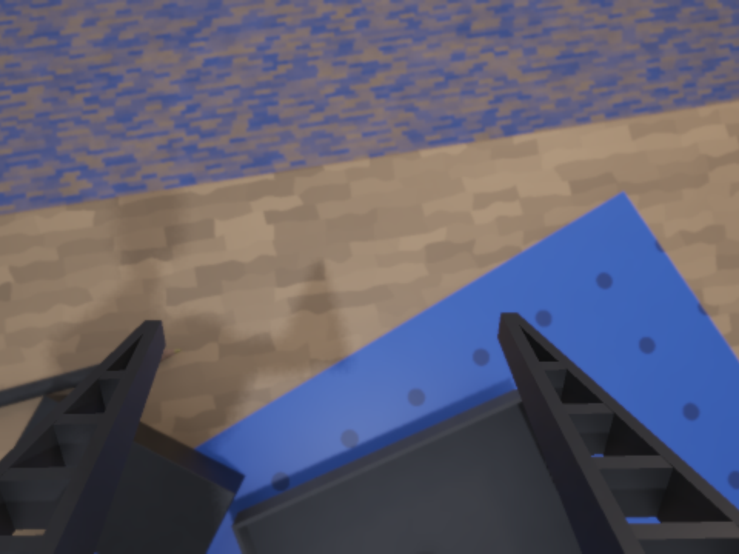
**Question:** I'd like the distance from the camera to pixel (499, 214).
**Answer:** Looks like 48.6 centimetres.

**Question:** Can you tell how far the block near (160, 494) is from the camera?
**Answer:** Somewhere near 34.9 centimetres.

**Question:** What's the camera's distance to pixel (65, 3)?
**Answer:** 131.0 centimetres, roughly.

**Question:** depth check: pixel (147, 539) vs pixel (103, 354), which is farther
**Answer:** I'd go with pixel (103, 354).

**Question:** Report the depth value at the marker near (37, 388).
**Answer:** I'd say 41.4 centimetres.

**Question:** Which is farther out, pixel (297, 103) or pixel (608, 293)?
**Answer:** That would be pixel (297, 103).

